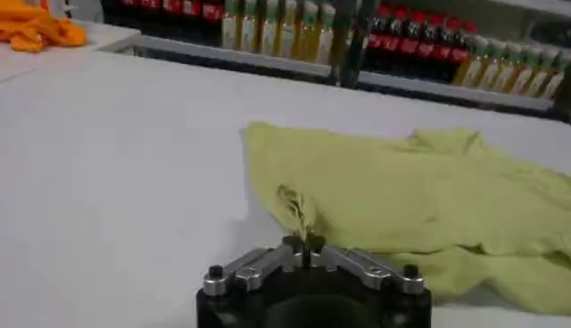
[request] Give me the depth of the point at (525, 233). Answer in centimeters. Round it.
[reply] 31 cm
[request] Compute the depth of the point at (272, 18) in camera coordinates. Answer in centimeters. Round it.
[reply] 107 cm
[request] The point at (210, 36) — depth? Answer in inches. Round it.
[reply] 43 in
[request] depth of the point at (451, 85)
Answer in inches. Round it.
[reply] 48 in
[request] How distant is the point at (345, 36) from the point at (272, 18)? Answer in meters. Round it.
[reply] 0.28 m
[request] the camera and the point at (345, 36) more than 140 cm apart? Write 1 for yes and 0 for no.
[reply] 0
